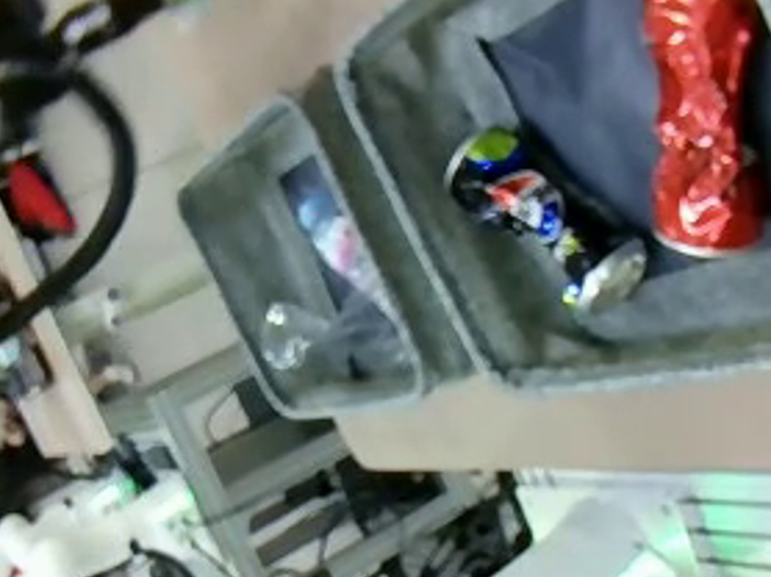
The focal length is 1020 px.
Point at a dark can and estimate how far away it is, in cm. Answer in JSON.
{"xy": [503, 184], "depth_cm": 53.7}
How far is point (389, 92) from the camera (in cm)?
56.4
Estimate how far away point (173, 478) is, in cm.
225.6
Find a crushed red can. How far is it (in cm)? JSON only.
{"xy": [700, 12], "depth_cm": 37.5}
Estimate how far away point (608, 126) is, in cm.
51.1
